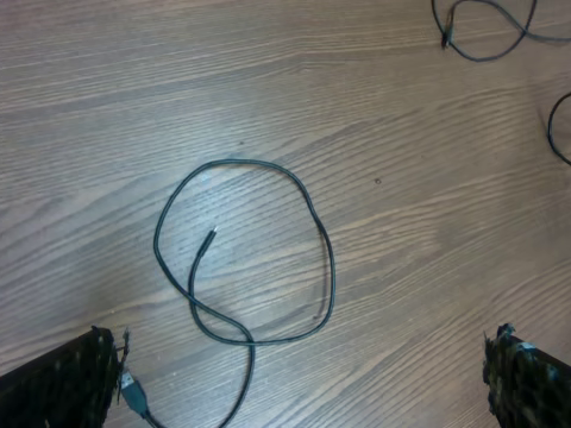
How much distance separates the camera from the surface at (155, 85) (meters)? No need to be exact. Looks like 0.43 metres.
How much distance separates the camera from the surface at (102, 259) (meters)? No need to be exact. Looks like 0.39 metres.
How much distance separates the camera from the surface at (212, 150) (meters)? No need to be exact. Looks like 0.44 metres.
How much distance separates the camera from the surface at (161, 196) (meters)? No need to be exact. Looks like 0.42 metres.
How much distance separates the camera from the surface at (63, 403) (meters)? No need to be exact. Looks like 0.08 metres.
